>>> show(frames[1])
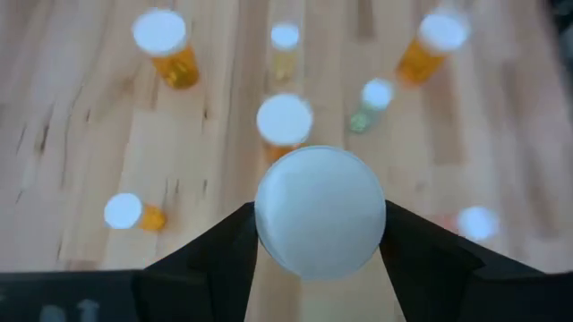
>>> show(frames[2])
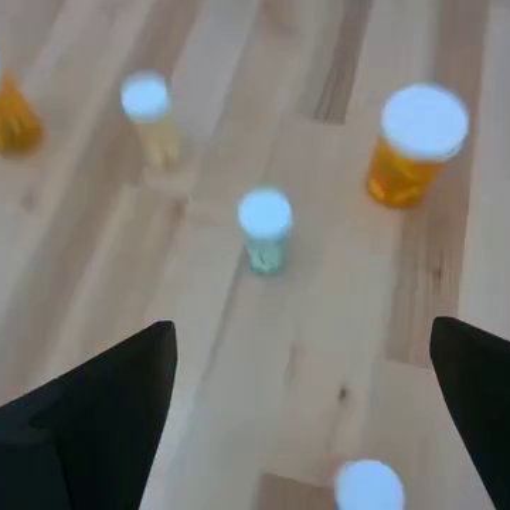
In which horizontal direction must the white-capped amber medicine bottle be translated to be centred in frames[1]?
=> Right
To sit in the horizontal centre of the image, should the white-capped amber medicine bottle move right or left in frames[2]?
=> Left
